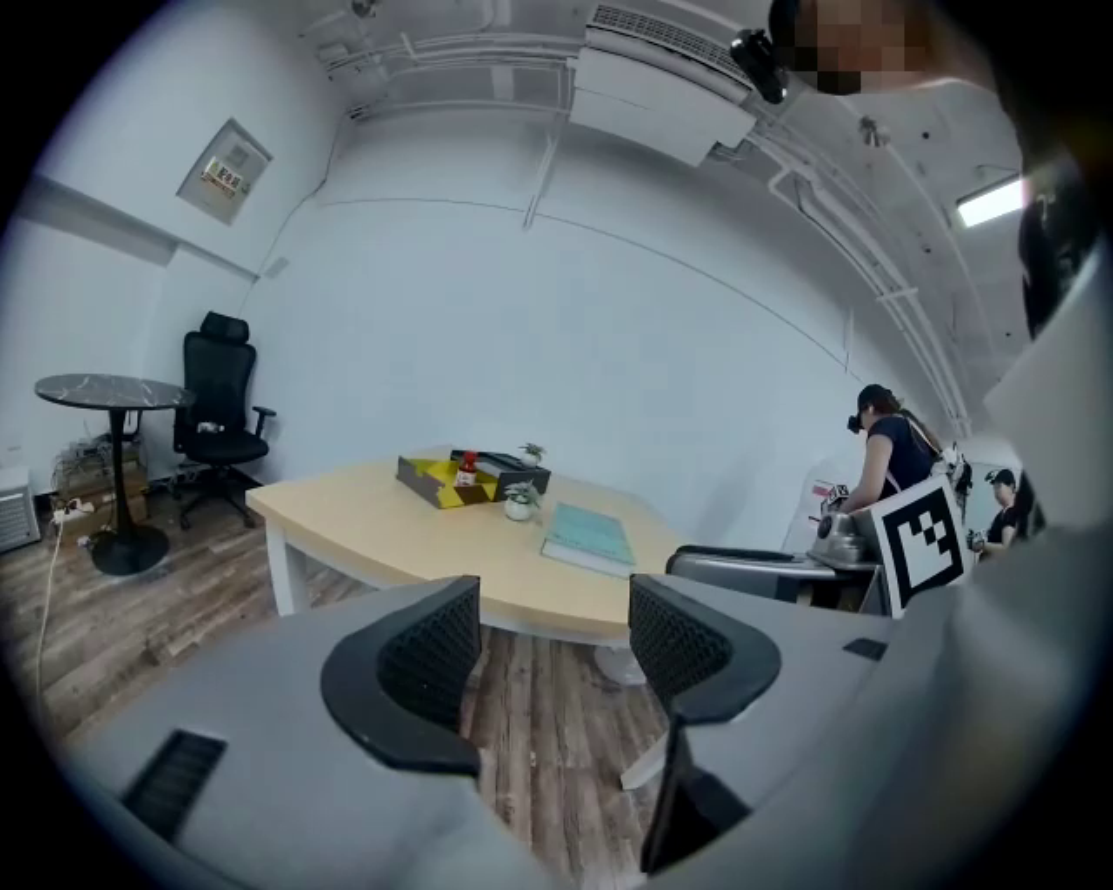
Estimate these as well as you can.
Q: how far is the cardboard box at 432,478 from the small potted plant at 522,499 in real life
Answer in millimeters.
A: approximately 199 mm
